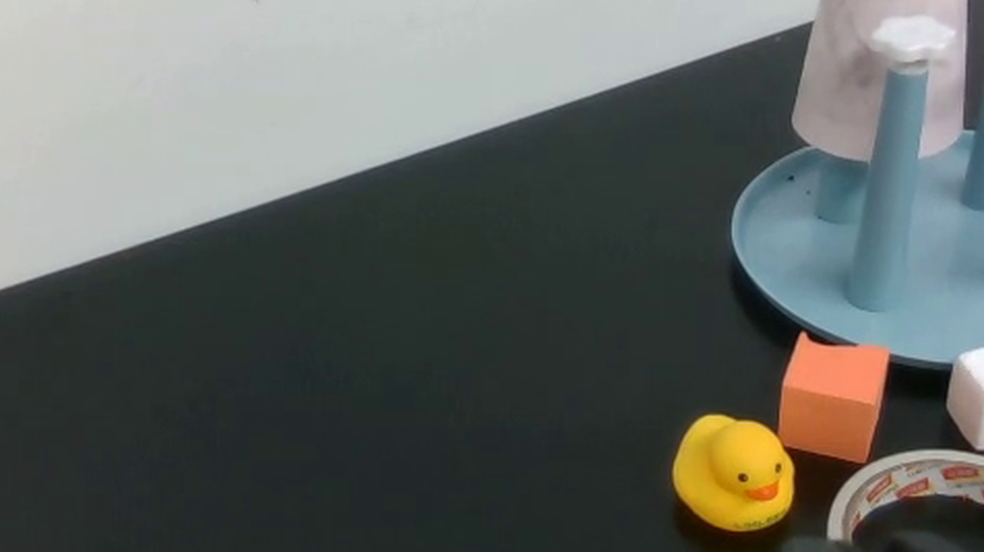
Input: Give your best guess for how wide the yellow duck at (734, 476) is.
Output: 1.8 inches
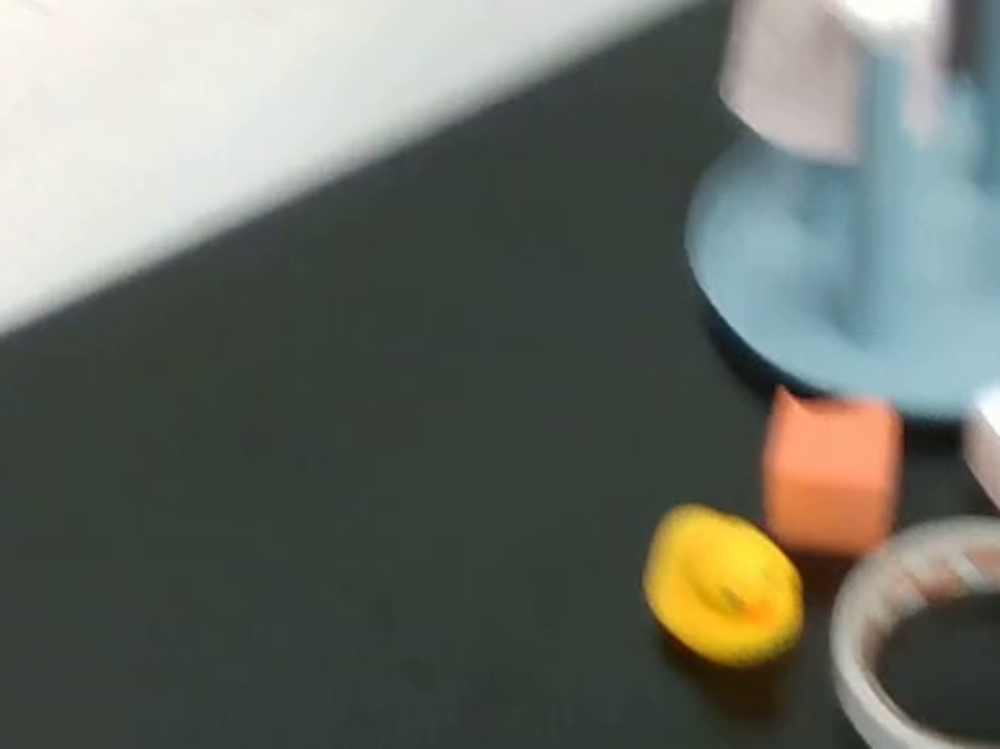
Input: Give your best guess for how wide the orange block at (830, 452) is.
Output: 1.8 inches
